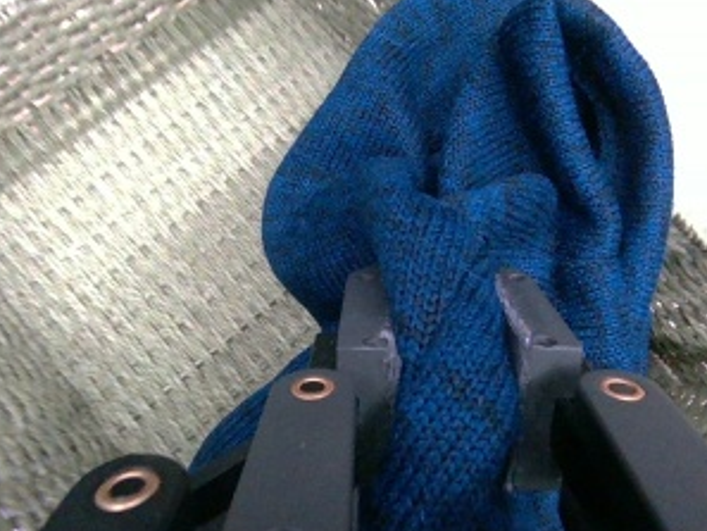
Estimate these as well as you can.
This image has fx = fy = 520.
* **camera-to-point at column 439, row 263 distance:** 9.2 centimetres
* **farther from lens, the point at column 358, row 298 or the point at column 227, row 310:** the point at column 227, row 310
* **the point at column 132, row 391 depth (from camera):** 29.2 centimetres
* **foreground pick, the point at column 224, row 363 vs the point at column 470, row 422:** the point at column 470, row 422
